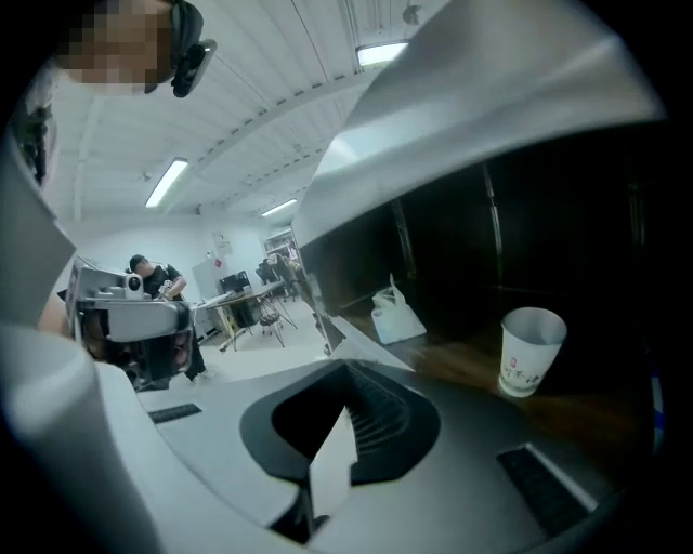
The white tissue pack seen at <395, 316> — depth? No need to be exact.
0.3 m.
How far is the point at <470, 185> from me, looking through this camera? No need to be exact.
0.3 m.
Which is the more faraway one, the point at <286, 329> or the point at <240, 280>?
The point at <240, 280>.
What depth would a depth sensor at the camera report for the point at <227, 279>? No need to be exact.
2.6 m.
